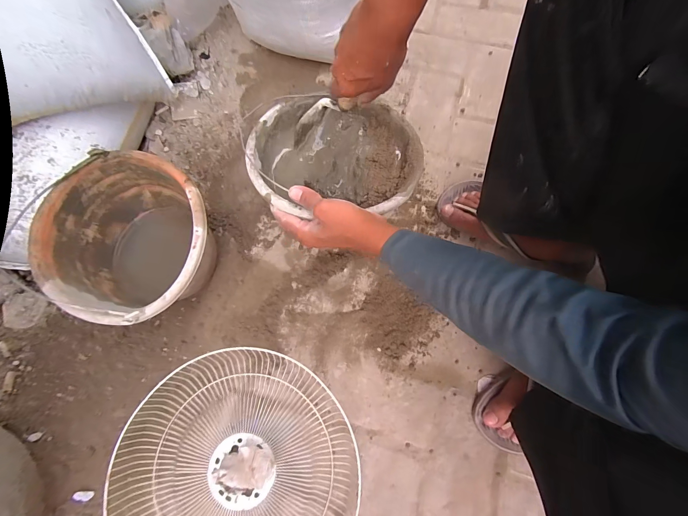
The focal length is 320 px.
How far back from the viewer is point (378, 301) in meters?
0.553

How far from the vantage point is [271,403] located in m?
0.516

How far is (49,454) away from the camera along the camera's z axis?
1.586ft

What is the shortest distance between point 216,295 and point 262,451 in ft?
0.872

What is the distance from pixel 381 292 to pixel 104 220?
476 mm

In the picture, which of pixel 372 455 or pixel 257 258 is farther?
pixel 257 258

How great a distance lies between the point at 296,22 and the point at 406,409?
70.3 cm

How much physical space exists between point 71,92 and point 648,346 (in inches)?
29.24

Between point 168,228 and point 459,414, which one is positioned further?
point 168,228

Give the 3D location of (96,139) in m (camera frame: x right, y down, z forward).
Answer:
(-0.420, -0.201, 0.537)

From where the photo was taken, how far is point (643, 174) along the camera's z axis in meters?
0.318

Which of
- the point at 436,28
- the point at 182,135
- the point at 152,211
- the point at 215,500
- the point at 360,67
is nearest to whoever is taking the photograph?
the point at 360,67

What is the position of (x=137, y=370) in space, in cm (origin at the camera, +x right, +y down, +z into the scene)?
(-34.7, 19.0, 53.1)

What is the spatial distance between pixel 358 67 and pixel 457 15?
1.897 ft

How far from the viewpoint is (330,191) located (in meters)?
0.473

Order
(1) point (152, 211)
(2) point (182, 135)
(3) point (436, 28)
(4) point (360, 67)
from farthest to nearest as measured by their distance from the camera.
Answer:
(3) point (436, 28) > (2) point (182, 135) > (1) point (152, 211) > (4) point (360, 67)

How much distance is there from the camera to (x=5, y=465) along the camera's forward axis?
41.7cm

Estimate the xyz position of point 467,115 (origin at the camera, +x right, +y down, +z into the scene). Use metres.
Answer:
(0.259, -0.298, 0.662)

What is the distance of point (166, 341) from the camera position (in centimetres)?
54.6

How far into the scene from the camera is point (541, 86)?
291mm

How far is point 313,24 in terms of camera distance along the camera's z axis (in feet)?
1.893

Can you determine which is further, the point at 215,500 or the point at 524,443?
the point at 215,500

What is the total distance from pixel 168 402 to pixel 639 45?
67.7 cm
